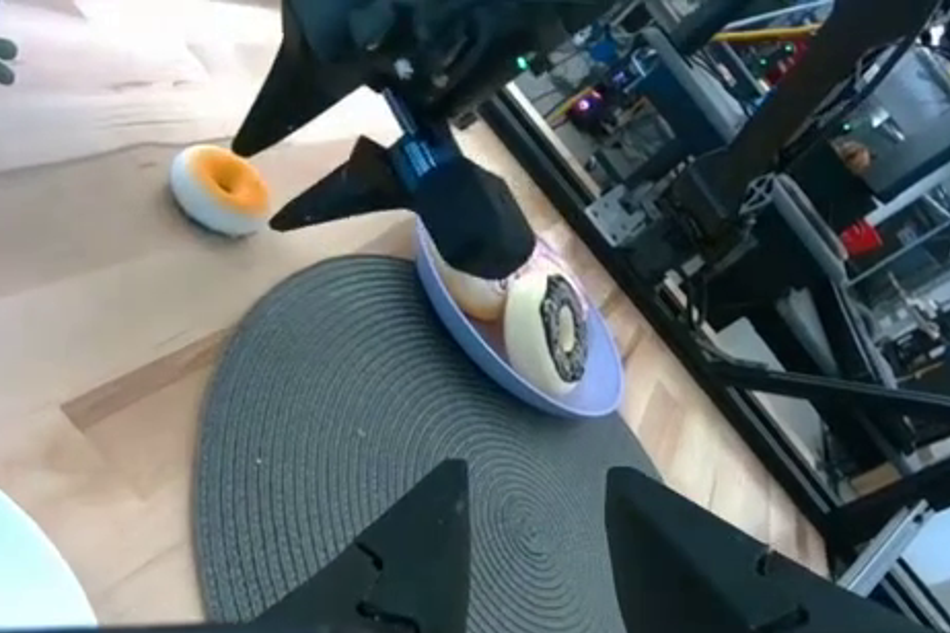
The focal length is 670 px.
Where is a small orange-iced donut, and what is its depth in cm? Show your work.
Pixel: (218, 185)
Opposite edges: (173, 191), (266, 191)
Size in the image = 266 - 173 = 93 px
Physical size ~ 4.4 cm
Distance from the camera = focal length * physical size / size in the image = 670 * 4.4 / 93 = 31.7 cm
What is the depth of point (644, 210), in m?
0.63
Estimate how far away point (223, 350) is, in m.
0.29
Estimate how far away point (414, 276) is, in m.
0.44
